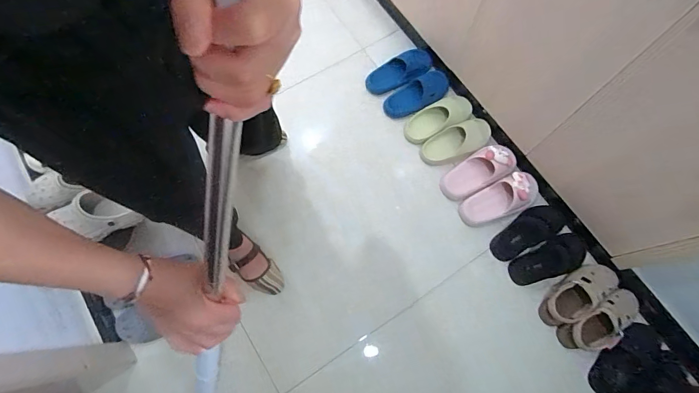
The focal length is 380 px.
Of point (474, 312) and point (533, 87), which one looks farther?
point (474, 312)

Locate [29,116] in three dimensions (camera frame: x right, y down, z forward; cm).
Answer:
(-33.6, -8.4, 40.3)

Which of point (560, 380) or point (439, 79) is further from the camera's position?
point (439, 79)

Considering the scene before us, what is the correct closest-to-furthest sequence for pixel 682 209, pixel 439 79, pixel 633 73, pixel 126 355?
1. pixel 633 73
2. pixel 682 209
3. pixel 126 355
4. pixel 439 79

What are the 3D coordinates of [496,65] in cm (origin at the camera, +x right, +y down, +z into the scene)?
(38.5, -34.2, 100.4)

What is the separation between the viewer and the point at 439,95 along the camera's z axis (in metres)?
1.26

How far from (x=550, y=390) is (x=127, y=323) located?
1116 mm

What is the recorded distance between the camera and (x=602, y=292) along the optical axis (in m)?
1.08

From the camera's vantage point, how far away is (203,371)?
0.52m

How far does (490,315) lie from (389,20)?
105.5 cm

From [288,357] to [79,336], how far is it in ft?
1.61

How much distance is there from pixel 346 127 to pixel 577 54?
0.70 m

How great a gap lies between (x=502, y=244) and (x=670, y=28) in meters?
0.66

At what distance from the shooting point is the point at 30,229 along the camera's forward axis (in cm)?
30.7

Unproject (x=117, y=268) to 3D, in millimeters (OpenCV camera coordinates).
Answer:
(-220, 68, 364)

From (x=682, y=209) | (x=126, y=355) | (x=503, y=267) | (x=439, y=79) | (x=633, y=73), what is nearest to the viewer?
(x=633, y=73)

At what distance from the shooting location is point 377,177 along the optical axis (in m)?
1.23

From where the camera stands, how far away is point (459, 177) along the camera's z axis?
3.868ft

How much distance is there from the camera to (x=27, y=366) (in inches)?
29.09

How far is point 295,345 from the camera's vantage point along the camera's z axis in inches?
40.43

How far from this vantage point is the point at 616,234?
1033 millimetres

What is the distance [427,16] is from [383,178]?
0.51 m
